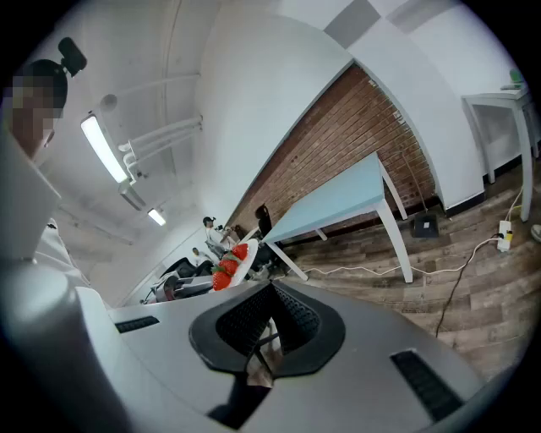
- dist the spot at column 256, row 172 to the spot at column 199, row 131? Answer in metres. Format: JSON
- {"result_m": 1.405}
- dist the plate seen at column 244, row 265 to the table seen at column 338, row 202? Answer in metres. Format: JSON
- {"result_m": 0.673}
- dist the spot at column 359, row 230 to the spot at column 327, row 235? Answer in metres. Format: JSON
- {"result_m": 0.497}
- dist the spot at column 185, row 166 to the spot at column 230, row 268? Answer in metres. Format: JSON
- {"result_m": 3.605}
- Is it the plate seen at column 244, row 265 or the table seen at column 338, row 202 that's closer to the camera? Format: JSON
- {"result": "plate"}
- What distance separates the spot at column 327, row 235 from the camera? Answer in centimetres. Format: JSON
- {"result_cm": 182.1}
